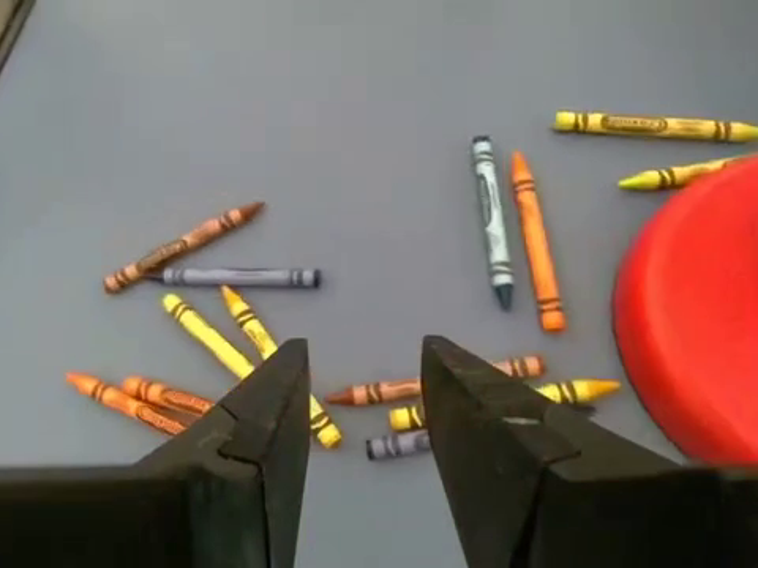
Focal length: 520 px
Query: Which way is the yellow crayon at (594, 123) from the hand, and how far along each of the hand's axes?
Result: To land the fingertips on the yellow crayon at (594, 123), translate the gripper 4.9in to the right, 1.6in up and 6.5in forward.
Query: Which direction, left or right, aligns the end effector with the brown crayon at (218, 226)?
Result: The side of the gripper that the brown crayon at (218, 226) is on is the left.
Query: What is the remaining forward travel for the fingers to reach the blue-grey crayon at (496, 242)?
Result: The approach-axis offset between the TCP and the blue-grey crayon at (496, 242) is 5.1in.
